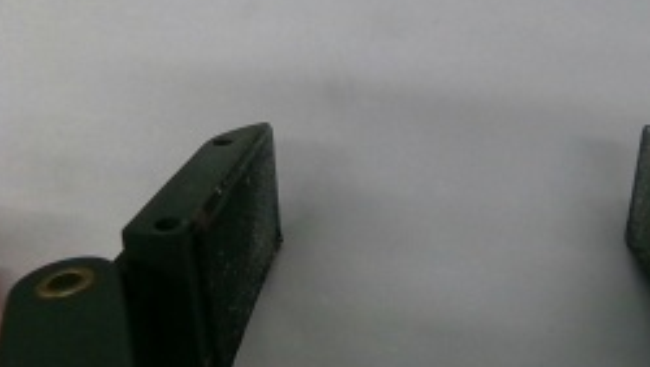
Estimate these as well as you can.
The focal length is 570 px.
the spot at <40, 118> vs the spot at <503, 222> closest - The spot at <503, 222>.
depth reading for the spot at <349, 102> - 0.12 m.
nearer to lens (the spot at <435, 321> / the spot at <105, 45>) - The spot at <435, 321>.
estimated depth of the spot at <555, 225> - 0.10 m.
